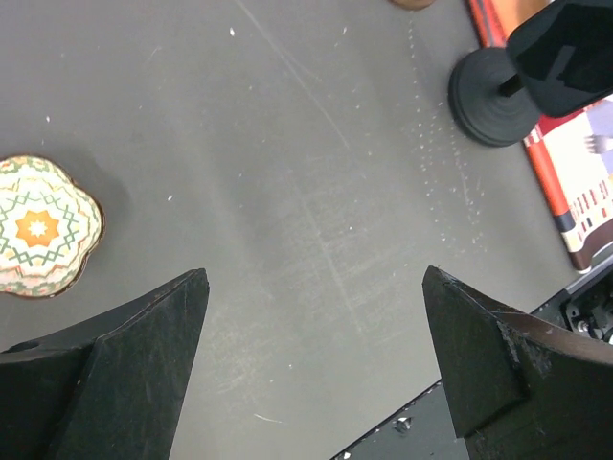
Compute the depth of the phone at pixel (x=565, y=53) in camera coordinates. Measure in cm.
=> ~26.3 centimeters
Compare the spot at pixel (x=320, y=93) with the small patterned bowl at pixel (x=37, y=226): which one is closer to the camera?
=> the small patterned bowl at pixel (x=37, y=226)
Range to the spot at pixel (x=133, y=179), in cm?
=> ~30.5 centimeters
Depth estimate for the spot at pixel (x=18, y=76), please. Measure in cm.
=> ~28.1 centimeters
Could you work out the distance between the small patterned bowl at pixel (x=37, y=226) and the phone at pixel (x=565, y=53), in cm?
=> ~40.4 centimeters
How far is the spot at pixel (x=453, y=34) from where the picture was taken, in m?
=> ~0.417 meters
